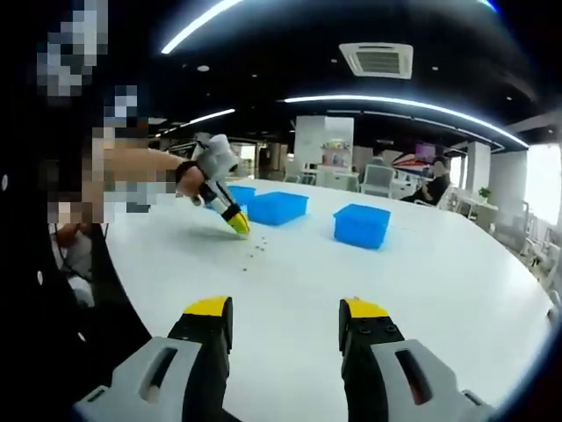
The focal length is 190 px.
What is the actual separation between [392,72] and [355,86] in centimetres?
106.9

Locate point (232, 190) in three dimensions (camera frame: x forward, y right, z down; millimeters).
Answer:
(692, -210, -85)

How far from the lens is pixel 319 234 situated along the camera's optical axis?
1.399 ft

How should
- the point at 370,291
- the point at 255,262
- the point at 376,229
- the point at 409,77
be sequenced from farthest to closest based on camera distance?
1. the point at 409,77
2. the point at 376,229
3. the point at 255,262
4. the point at 370,291

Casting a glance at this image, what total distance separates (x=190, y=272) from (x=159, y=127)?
5643mm

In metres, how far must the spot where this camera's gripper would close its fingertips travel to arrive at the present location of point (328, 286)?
0.13

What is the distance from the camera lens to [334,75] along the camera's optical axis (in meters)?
2.48

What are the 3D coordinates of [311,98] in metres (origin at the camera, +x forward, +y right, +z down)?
(3.656, 0.570, -2.608)

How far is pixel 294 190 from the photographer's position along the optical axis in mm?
1005

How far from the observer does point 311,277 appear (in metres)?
0.26

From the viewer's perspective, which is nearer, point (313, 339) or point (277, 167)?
point (313, 339)

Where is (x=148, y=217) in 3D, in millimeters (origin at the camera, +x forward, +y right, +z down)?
(448, -419, 16)

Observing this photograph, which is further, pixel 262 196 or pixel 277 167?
pixel 277 167

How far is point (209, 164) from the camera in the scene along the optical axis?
0.32m

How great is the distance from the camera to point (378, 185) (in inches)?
98.96

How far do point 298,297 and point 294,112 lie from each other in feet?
16.02

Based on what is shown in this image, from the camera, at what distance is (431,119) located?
3.23 metres

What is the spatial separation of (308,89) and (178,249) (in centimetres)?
396.2

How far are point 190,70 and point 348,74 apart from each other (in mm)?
2800

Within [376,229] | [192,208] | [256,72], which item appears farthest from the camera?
[256,72]

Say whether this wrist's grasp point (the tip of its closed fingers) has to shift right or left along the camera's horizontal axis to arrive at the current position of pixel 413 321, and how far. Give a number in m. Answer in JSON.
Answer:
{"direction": "right", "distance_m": 0.144}

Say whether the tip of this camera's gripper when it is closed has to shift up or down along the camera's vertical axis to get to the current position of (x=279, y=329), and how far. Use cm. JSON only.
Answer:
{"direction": "down", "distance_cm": 6.7}

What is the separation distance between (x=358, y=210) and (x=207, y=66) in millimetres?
3481

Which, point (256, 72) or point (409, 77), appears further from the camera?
point (256, 72)

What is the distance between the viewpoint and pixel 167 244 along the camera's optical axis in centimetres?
31.3

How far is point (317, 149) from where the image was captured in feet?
14.46

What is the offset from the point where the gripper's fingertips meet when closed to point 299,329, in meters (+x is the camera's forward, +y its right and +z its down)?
(0.039, 0.003, 0.068)
